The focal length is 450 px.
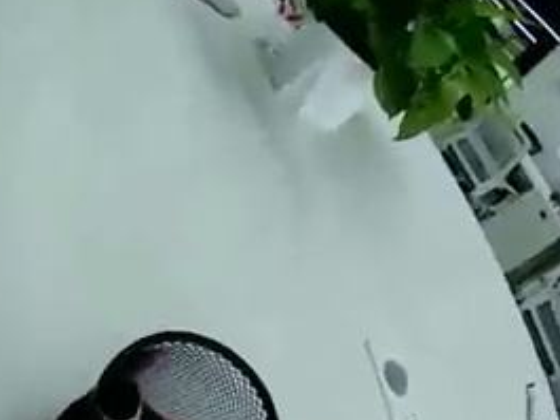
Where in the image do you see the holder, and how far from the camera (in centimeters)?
(182, 408), 18.1 centimeters

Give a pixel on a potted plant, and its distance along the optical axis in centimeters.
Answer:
(404, 11), 47.9 centimeters

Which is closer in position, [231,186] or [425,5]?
[231,186]

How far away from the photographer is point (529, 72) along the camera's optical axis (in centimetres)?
451.7

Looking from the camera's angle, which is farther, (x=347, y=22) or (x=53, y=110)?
(x=347, y=22)

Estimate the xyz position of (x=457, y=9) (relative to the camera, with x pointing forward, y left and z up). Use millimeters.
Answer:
(502, -235, 258)

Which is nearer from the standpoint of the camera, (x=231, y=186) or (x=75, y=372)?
(x=75, y=372)

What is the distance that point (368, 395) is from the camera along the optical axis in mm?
389

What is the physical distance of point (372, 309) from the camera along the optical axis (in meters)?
0.475

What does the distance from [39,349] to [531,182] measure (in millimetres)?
3211

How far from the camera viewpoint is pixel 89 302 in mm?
265

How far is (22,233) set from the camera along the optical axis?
0.849 feet

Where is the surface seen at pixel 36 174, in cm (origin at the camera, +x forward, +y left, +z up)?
(29.3, 17.7, 3.0)

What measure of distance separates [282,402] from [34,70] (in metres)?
0.362

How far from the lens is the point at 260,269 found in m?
0.393

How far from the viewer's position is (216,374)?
189mm

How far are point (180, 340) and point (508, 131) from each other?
3325 millimetres

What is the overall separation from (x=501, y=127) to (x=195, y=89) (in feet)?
10.044

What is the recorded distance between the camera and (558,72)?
4.276m
